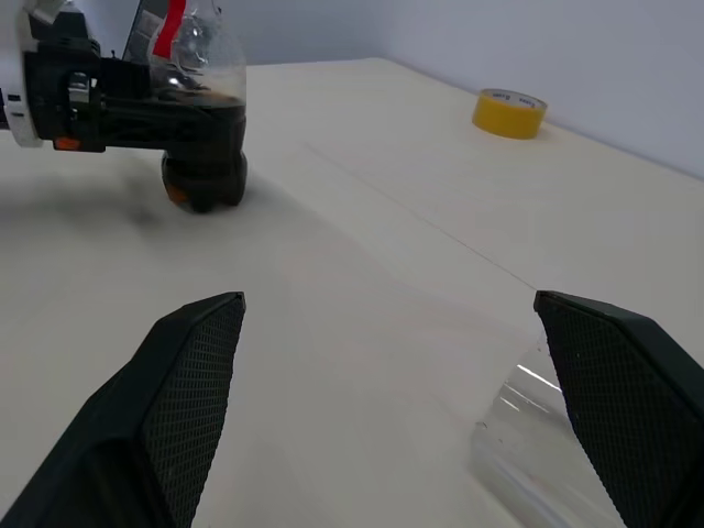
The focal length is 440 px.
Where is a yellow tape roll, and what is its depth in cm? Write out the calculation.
Position in the image: (509, 114)
Edge pixels: (476, 104), (540, 123)
Size in pixels = sqrt((540 - 476)^2 + (123 - 104)^2) = 67 px
Real size: about 8.2 cm
Depth = focal length * real size / size in pixels = 440 * 8.2 / 67 = 53.9 cm
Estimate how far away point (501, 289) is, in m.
0.287
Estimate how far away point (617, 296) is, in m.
0.296
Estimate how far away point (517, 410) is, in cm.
21.1
